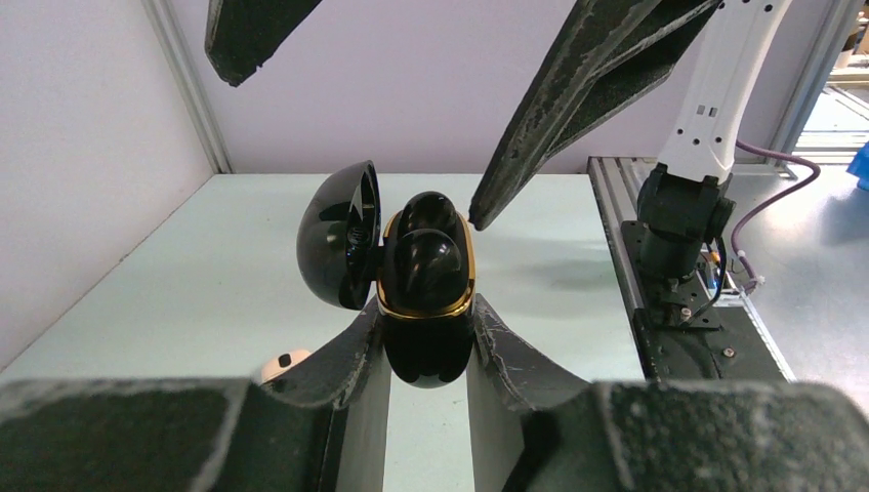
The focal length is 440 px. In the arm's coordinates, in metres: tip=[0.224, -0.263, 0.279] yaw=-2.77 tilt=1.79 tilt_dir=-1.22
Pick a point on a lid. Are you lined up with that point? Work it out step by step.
Lid: at (339, 228)
Where the gripper would land, going straight down: below the image
Gap right in the image ≈ -0.014 m
Gap up in the image ≈ -0.029 m (measured in the arm's xy plane; from this camera angle, the point appears above the landing spot)
Image right, in the arm's axes = (cos(yaw), sin(yaw)) = (cos(-2.77), sin(-2.77)) = (-0.932, -0.363)
Image up, in the arm's axes = (-sin(yaw), cos(yaw)) = (0.363, -0.932)
Move = gap right × image right + gap up × image up = -0.014 × (-0.932, -0.363) + (-0.029) × (0.363, -0.932) = (0.003, 0.032) m
Target = tip + move = (0.224, -0.263) + (0.003, 0.032) = (0.227, -0.231) m
Distance to move = √(0.003² + 0.032²) = 0.032 m
Lined up (within 0.02 m)? 0.032 ≥ 0.02, so no
